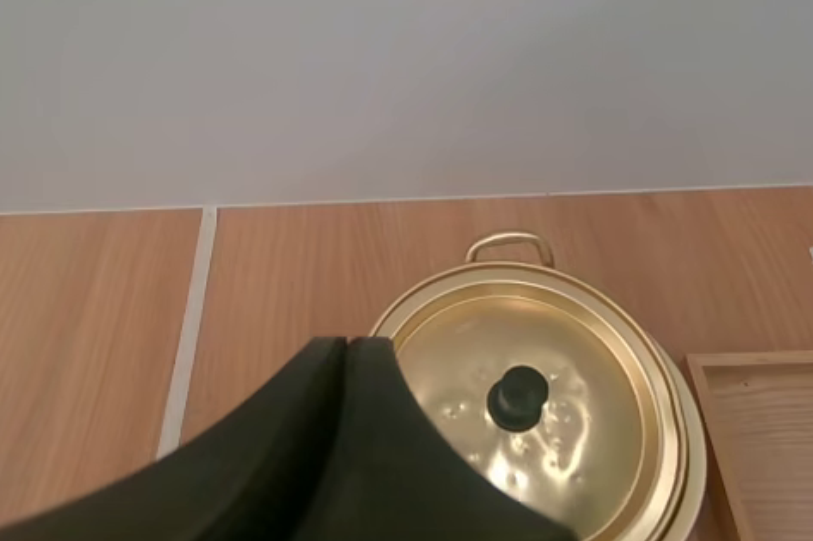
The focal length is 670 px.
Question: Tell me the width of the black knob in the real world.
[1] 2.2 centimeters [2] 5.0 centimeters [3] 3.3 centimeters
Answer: 3

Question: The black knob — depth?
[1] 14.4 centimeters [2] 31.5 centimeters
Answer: 2

